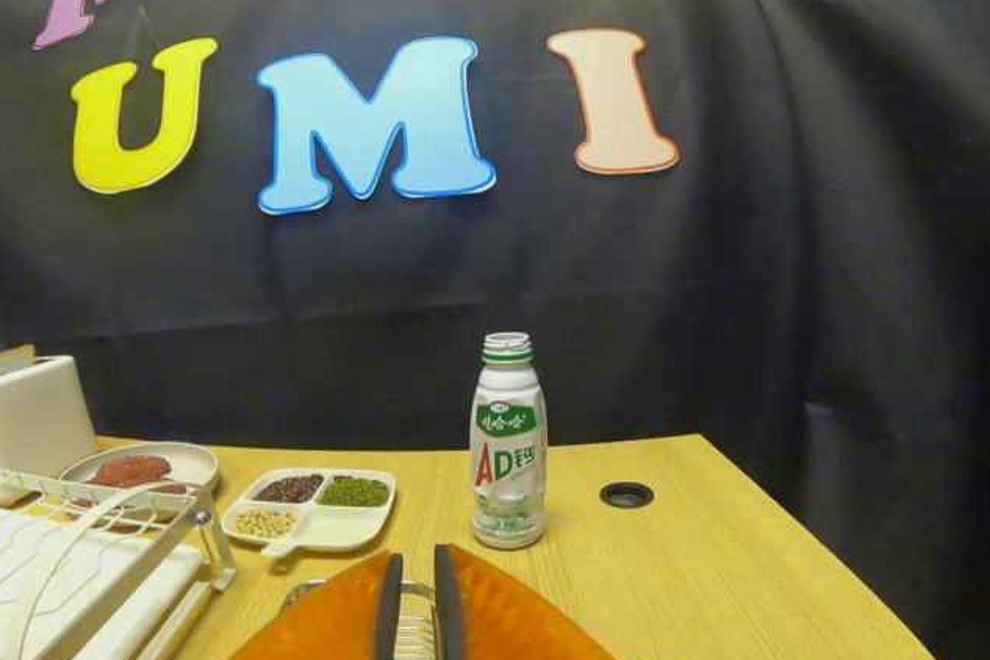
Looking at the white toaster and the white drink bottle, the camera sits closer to the white drink bottle.
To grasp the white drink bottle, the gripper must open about 5.8 cm.
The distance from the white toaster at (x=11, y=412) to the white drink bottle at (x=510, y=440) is 54.5 cm.
